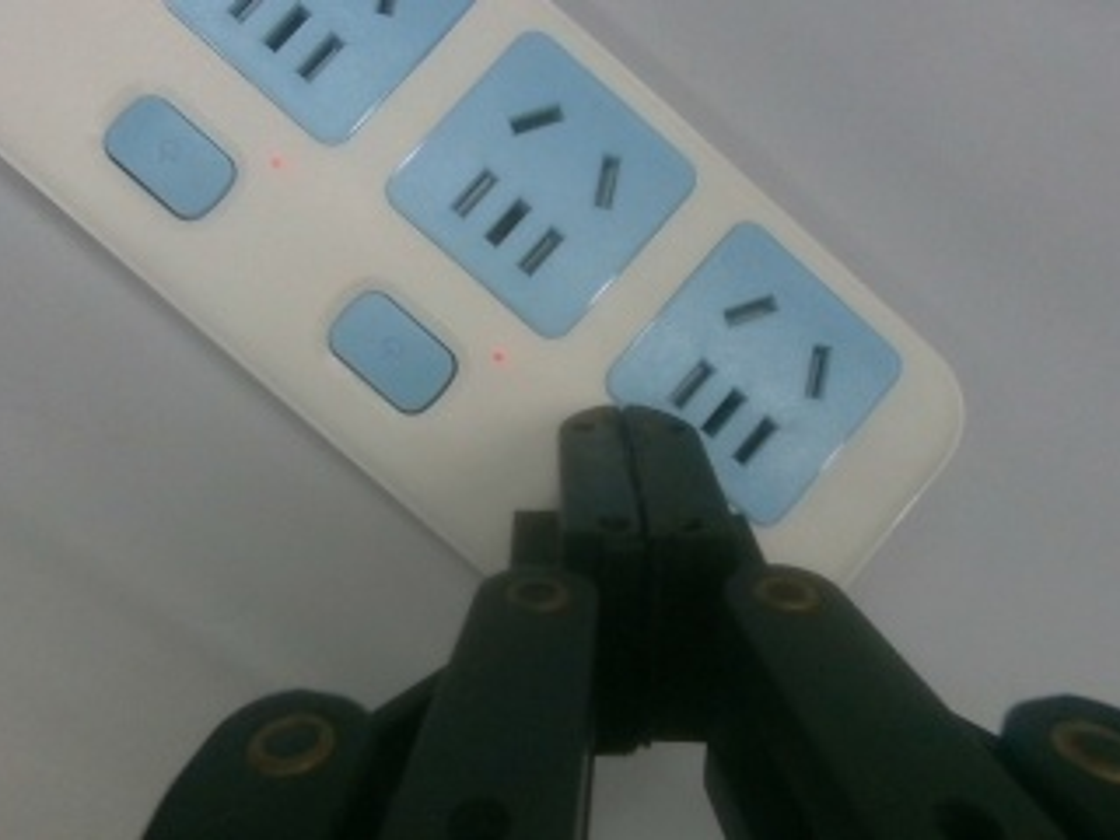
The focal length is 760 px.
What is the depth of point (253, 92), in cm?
10.8
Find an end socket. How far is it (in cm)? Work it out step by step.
Position in the image: (757, 369)
Opposite edges: (672, 298), (840, 446)
Span in pixels = sqrt((840 - 672)^2 + (446 - 298)^2) = 224 px
True span ≈ 3.3 cm
Distance from the camera = focal length * true span / span in pixels = 760 * 3.3 / 224 = 11.2 cm
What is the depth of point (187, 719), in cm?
13.4
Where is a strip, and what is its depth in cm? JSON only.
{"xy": [337, 211], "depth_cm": 10.8}
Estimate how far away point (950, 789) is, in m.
0.050
